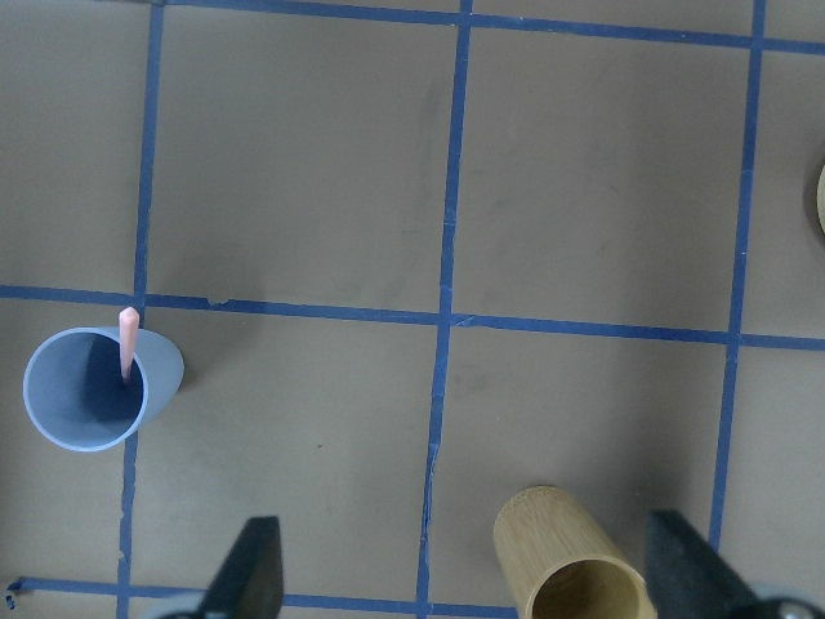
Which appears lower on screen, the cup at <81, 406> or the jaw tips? the jaw tips
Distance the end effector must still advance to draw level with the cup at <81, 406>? approximately 10.2 in
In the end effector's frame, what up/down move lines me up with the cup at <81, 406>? down 1.6 in
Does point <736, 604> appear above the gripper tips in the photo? no
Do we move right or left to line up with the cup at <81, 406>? left
